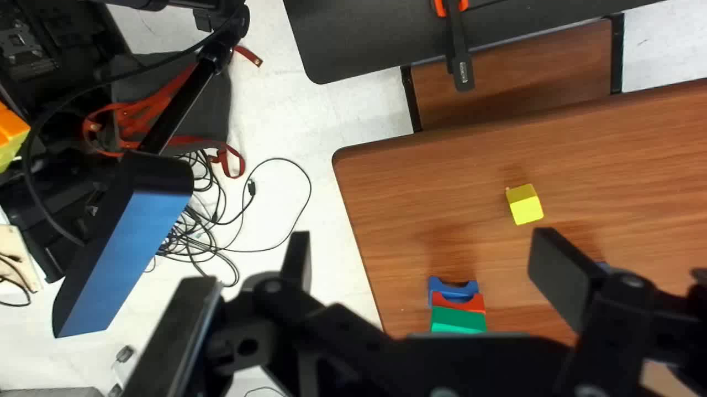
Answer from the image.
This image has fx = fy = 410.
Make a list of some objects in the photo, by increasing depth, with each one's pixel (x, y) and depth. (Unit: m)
- yellow cube: [525, 206]; 0.441 m
- green block: [442, 320]; 0.470 m
- red arch block: [476, 304]; 0.493 m
- blue arch block: [455, 294]; 0.513 m

